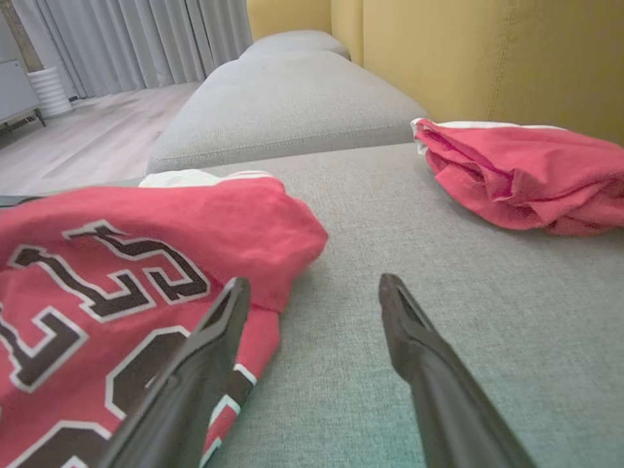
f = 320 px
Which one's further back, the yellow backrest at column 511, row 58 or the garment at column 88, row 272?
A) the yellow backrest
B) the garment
A)
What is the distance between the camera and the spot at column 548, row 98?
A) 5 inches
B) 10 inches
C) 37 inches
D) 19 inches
D)
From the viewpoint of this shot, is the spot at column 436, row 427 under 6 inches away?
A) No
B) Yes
B)
